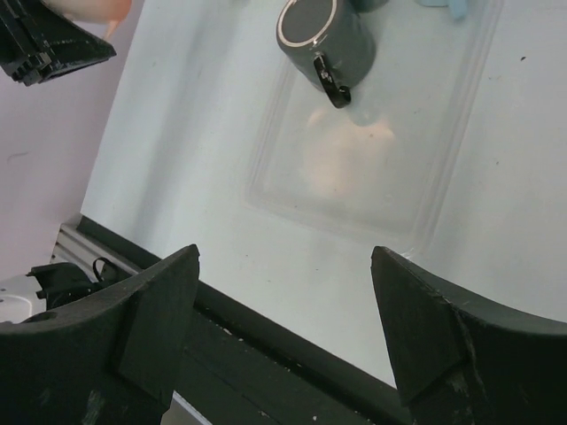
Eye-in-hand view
A string stretched from the surface at 290,262 to the surface at 486,15 would measure 33.9cm.
Between the surface at 486,15 and the surface at 418,378, the greater distance from the camera belongs to the surface at 486,15.
Looking at the surface at 70,310 and the surface at 284,105, the camera sits closer to the surface at 70,310.
The Euclidean distance from the surface at 284,105 to the surface at 70,310 measures 42.9cm.
